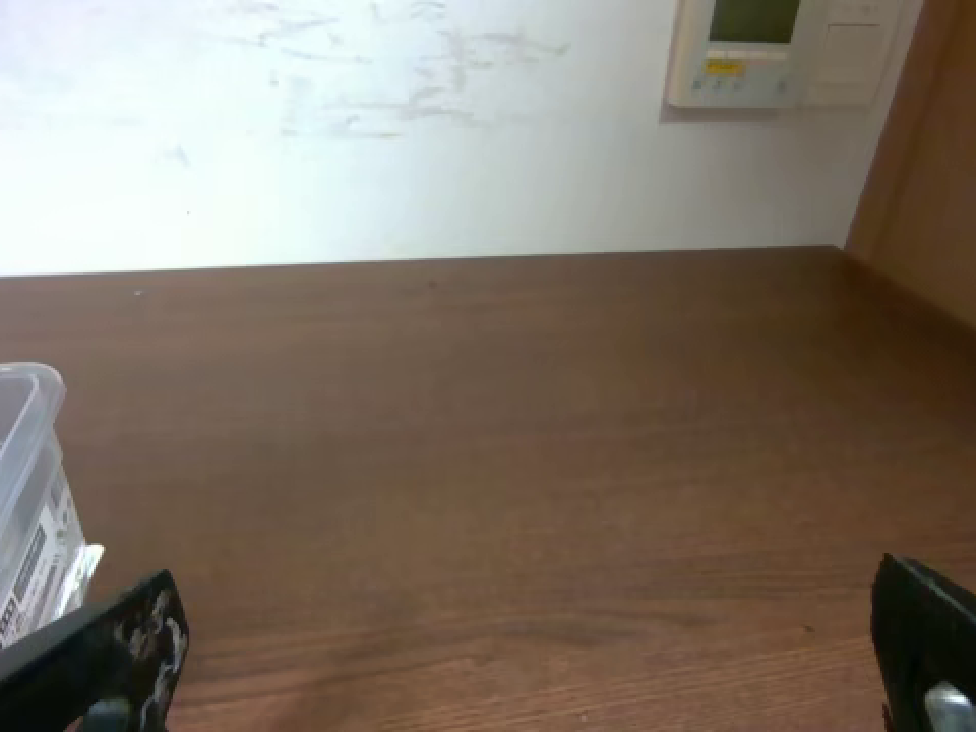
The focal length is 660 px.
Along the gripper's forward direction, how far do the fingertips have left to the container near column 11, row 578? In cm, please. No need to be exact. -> 9 cm
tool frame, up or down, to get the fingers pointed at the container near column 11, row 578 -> down
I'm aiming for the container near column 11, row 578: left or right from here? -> left
